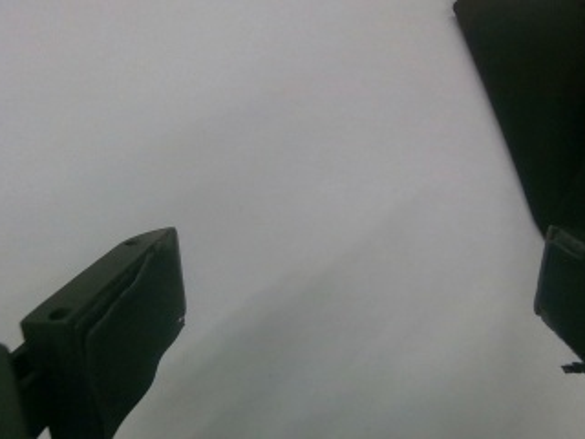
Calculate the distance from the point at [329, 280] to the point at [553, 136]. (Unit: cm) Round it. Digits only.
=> 12
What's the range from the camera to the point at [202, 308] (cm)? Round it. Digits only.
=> 14
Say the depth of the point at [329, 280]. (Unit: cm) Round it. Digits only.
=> 14
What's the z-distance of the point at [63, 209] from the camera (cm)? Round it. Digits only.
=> 15
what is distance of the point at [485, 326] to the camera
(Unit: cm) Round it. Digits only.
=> 14
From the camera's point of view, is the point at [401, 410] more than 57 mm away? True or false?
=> true
